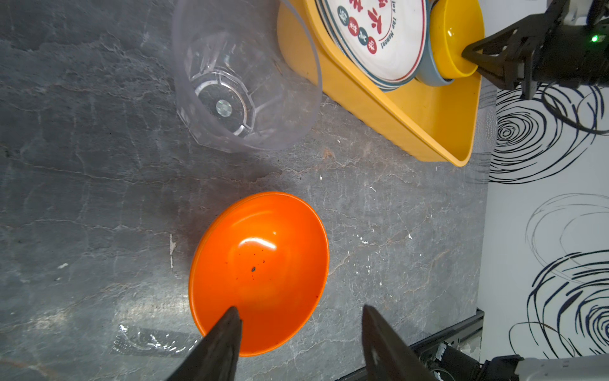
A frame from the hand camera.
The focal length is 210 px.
Panning which way, left or right, would be sensible if you want the yellow bowl seen at x=455, y=20 centred in the shot? Return JSON.
=> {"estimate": "right"}
Relative to the plastic bin seen at x=423, y=116, is steering to the right a move away from or toward it? Return JSON.
=> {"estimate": "toward"}
Which half, bottom or top, does the yellow bowl seen at x=455, y=20 occupy after the frame is given a three-quarter turn clockwise? Return JSON.
=> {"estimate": "top"}
